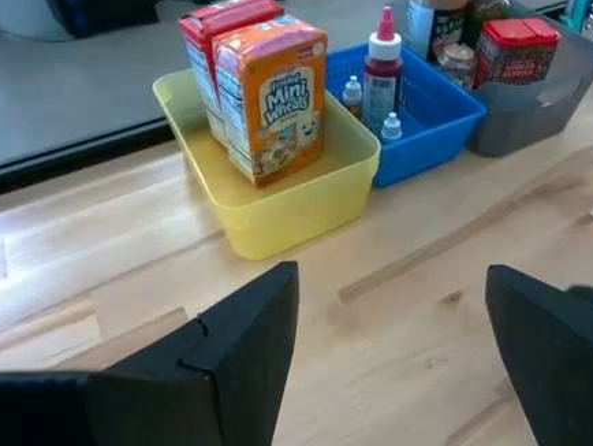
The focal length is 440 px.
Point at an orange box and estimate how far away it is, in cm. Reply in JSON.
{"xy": [269, 56], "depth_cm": 30.3}
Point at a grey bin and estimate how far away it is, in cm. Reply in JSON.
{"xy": [530, 110], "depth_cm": 38.2}
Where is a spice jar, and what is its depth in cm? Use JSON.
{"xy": [488, 7], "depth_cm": 44.6}
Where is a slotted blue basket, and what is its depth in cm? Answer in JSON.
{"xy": [429, 89], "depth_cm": 42.2}
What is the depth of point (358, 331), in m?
0.293
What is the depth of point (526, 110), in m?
0.380
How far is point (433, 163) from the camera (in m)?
0.396
